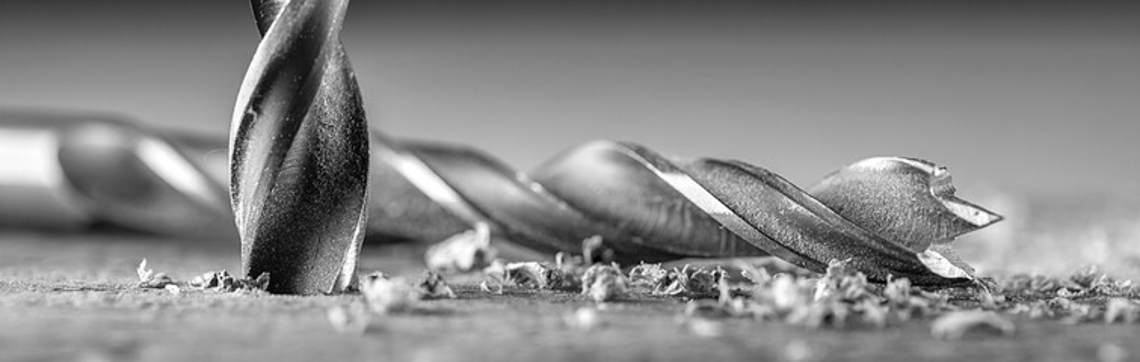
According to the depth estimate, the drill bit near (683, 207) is 118mm from the camera.
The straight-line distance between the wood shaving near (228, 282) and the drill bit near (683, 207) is 31mm.
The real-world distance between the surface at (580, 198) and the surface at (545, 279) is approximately 14mm.
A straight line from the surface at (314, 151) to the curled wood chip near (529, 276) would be 19mm long.
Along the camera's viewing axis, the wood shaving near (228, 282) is 109mm out.
